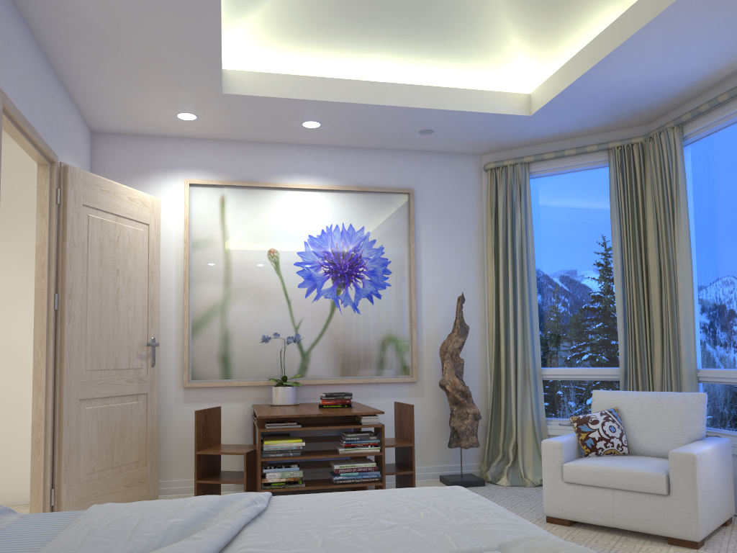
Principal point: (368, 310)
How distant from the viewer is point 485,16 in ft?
12.7

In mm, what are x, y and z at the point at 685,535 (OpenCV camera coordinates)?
(1504, 1065, 3024)

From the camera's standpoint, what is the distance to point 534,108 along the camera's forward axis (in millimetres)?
4170

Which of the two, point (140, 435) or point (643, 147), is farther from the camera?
point (643, 147)

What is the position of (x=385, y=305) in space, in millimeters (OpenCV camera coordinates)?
(126, -38, 4764)

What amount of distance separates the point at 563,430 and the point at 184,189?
3207 millimetres

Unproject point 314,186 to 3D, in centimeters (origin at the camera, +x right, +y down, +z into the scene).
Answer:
(-39, -91, 469)

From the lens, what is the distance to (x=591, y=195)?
4.65 meters

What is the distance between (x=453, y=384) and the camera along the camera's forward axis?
456 centimetres

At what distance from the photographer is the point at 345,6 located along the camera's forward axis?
371 cm

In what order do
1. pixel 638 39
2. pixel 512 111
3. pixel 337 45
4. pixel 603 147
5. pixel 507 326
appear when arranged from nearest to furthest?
pixel 638 39
pixel 337 45
pixel 512 111
pixel 603 147
pixel 507 326

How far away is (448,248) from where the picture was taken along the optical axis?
16.1 feet

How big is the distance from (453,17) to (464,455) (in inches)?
119

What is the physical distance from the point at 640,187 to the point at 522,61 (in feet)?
3.85

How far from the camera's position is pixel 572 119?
169 inches

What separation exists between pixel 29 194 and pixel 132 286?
1.04 m

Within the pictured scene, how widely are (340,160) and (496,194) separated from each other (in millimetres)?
1231

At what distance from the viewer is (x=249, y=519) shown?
1541mm

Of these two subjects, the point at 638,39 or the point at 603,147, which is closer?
the point at 638,39

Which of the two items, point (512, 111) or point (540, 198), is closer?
point (512, 111)

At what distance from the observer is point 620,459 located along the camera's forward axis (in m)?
3.38

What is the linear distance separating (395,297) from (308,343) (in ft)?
2.43

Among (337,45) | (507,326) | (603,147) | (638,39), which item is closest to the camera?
(638,39)
